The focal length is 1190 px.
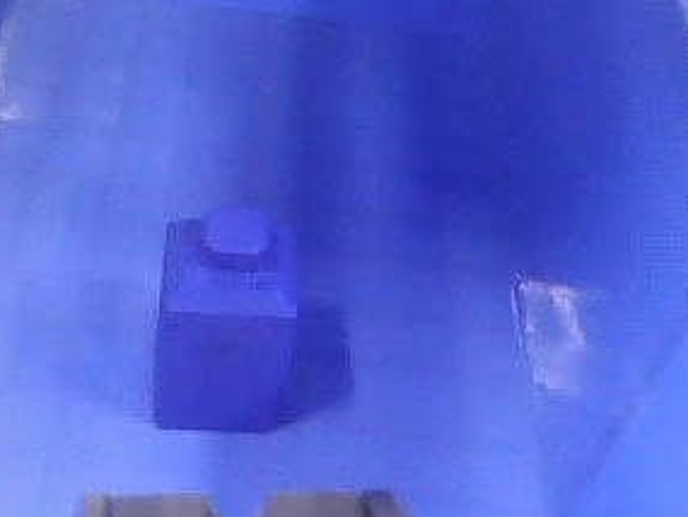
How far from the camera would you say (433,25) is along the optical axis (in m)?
0.660

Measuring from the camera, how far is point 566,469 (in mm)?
441

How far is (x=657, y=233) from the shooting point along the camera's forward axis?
1.289ft

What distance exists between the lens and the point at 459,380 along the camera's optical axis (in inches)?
19.13

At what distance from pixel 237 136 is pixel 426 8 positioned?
0.147 meters

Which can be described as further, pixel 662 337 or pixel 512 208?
pixel 512 208

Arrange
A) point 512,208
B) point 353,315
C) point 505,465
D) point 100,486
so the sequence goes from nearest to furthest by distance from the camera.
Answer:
1. point 100,486
2. point 505,465
3. point 353,315
4. point 512,208

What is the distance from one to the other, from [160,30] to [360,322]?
0.218 meters

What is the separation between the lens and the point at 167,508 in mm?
103

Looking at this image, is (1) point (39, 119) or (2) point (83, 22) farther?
(2) point (83, 22)

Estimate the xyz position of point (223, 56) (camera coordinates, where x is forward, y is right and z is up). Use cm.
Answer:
(61.5, -6.3, 10.5)

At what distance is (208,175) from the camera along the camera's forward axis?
1.805 ft

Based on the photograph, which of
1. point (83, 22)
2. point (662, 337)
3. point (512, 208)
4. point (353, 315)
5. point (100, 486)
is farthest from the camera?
point (83, 22)

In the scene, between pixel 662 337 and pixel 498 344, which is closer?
pixel 662 337

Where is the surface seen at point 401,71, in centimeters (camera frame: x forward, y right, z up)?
(63.3, 3.0, 9.9)

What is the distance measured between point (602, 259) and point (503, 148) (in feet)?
0.506

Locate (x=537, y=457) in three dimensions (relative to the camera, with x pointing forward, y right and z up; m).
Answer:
(0.464, 0.073, -0.076)

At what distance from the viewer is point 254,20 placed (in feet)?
2.105

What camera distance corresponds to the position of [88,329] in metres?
0.469

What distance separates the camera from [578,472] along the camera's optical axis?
1.415 ft

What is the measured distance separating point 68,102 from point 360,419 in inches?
8.77

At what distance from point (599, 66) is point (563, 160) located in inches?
1.74

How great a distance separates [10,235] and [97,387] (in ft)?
0.300
